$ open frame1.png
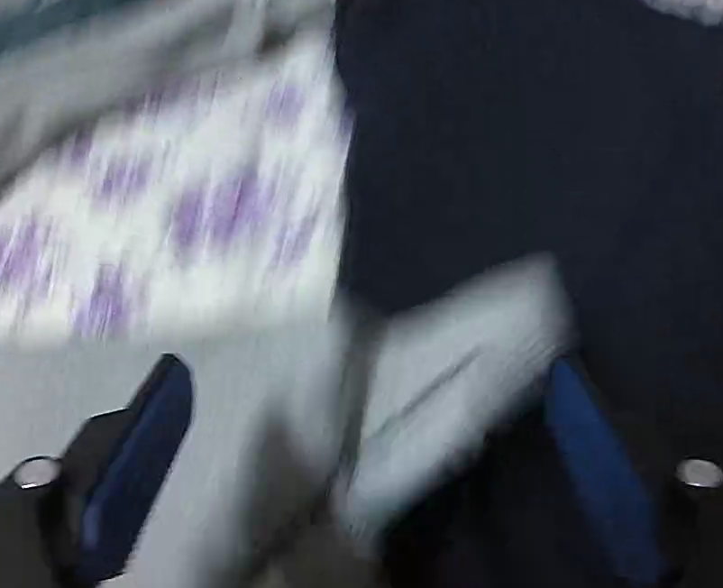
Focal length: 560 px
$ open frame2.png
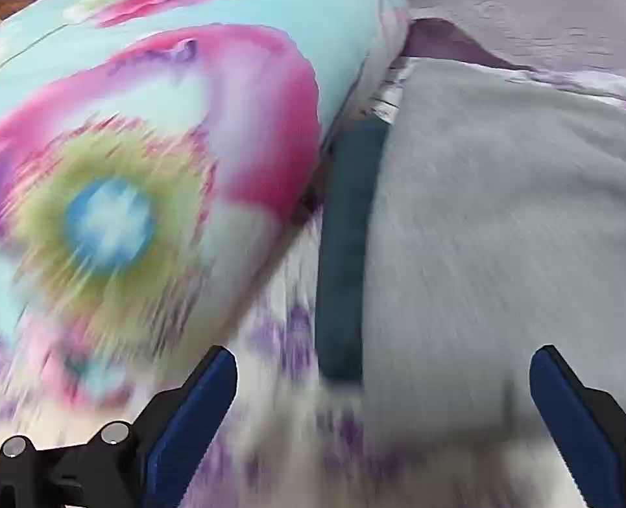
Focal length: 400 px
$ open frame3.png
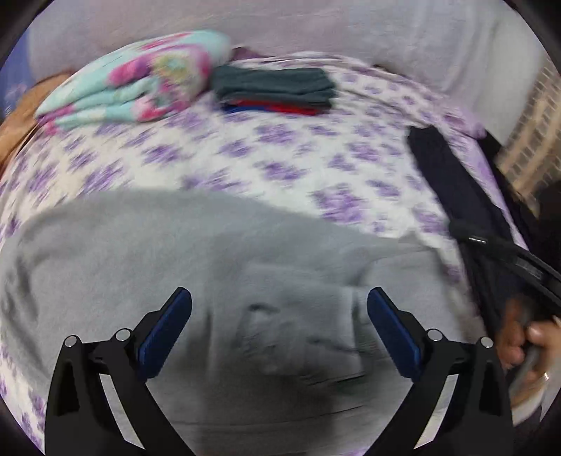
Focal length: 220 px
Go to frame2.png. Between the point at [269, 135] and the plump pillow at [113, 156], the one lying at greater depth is the point at [269, 135].
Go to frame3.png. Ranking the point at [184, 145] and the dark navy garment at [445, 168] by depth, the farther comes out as the dark navy garment at [445, 168].
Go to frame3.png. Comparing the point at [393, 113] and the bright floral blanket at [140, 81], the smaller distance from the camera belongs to the bright floral blanket at [140, 81].
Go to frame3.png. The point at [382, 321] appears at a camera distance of 8 centimetres.
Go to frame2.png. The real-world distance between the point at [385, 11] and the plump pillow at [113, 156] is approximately 30 centimetres.
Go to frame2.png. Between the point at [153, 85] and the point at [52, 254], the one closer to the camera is the point at [52, 254].
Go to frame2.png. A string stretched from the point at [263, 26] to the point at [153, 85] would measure 9 centimetres.
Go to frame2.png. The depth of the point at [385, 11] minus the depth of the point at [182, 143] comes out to 15 centimetres.
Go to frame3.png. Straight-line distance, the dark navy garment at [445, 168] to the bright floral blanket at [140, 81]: 61 centimetres.
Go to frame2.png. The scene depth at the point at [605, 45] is 28 centimetres.
